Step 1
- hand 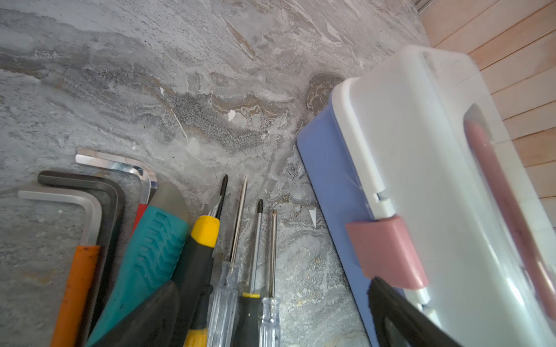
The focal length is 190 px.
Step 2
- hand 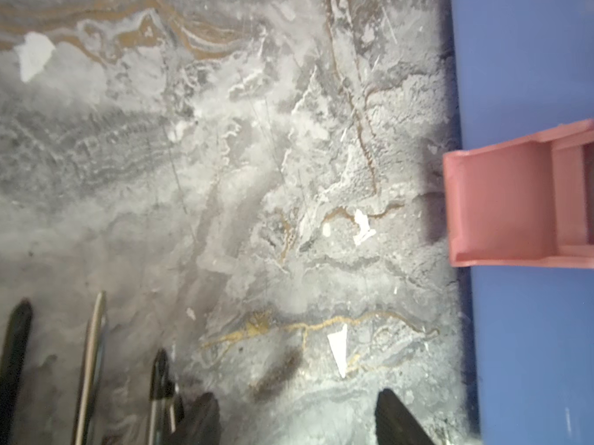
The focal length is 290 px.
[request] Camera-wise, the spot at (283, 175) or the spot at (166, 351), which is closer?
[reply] The spot at (166, 351)
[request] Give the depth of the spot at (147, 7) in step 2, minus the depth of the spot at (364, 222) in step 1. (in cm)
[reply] -6.7 centimeters
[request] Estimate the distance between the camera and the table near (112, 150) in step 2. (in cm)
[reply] 8.9 centimeters
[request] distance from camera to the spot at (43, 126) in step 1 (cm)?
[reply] 13.0 centimeters
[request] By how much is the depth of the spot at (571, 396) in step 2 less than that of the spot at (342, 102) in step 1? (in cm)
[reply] 5.2 centimeters
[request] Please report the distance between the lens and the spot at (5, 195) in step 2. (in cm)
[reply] 7.7 centimeters
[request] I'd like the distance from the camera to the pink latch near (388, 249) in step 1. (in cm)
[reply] 14.7 centimeters
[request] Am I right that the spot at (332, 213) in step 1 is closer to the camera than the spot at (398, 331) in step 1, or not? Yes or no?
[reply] No
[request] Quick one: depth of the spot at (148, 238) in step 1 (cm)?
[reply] 12.2 centimeters
